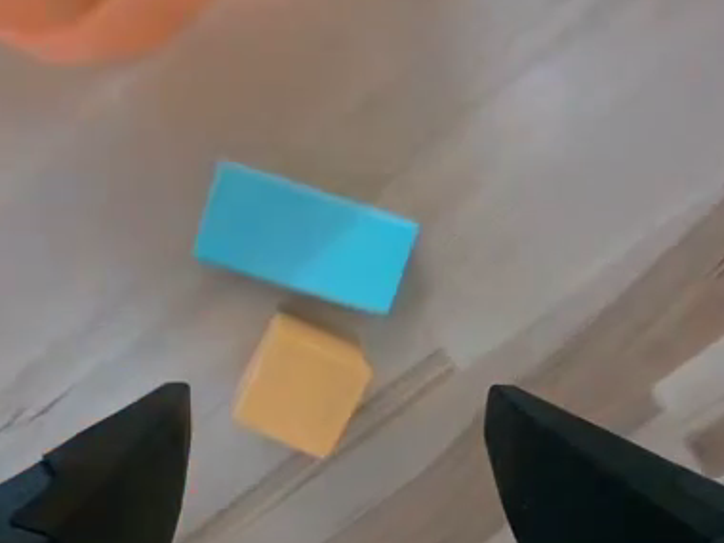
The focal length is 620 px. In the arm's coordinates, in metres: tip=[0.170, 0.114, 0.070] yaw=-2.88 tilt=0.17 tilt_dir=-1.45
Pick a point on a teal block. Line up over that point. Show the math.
Teal block: at (305, 241)
Where the gripper would land: (323, 330)
Error right in the image ≈ -0.005 m
Error up in the image ≈ 0.026 m
Image right, in the arm's axes = (cos(yaw), sin(yaw)) = (cos(-2.88), sin(-2.88)) = (-0.966, -0.259)
Image up, in the arm's axes = (-sin(yaw), cos(yaw)) = (0.259, -0.966)
Move = error right × image right + error up × image up = -0.005 × (-0.966, -0.259) + 0.026 × (0.259, -0.966) = (0.012, -0.024) m
Target = tip + move = (0.170, 0.114) + (0.012, -0.024) = (0.182, 0.090) m
Length of the move = √(0.012² + (-0.024)²) = 0.027 m
Lined up already (within 0.02 m)? 0.027 ≥ 0.02, so no
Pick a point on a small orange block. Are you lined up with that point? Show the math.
Small orange block: at (303, 383)
Where the gripper would land: (323, 330)
Error right in the image ≈ -0.006 m
Error up in the image ≈ -0.013 m
Image right, in the arm's axes = (cos(yaw), sin(yaw)) = (cos(-2.88), sin(-2.88)) = (-0.966, -0.259)
Image up, in the arm's axes = (-sin(yaw), cos(yaw)) = (0.259, -0.966)
Move = error right × image right + error up × image up = -0.006 × (-0.966, -0.259) + (-0.013) × (0.259, -0.966) = (0.002, 0.014) m
Target = tip + move = (0.170, 0.114) + (0.002, 0.014) = (0.172, 0.128) m
Length of the move = √(0.002² + 0.014²) = 0.014 m
Lined up (within 0.02 m)? 0.014 < 0.02, so yes
